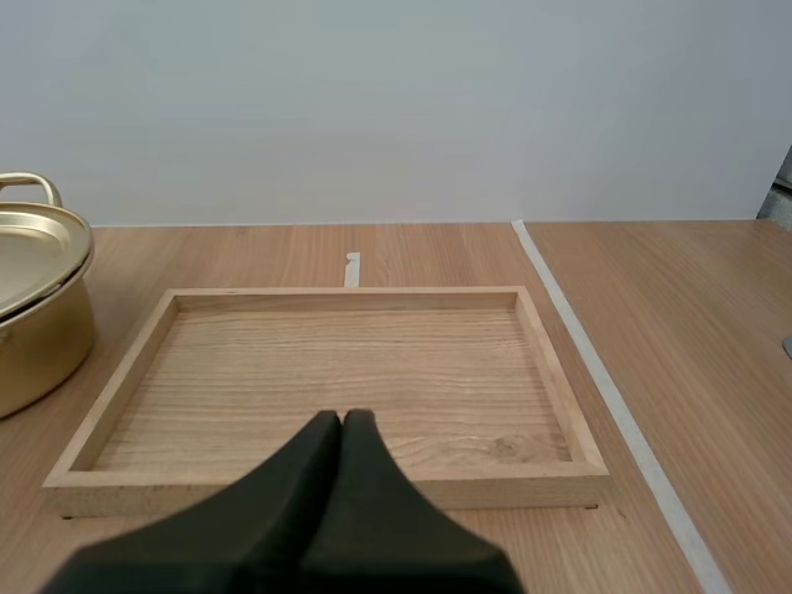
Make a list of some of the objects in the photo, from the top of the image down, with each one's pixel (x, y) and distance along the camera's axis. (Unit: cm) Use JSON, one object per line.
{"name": "gold metal pot", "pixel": [47, 329], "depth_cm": 26.9}
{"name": "wooden tray", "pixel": [468, 390], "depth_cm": 28.7}

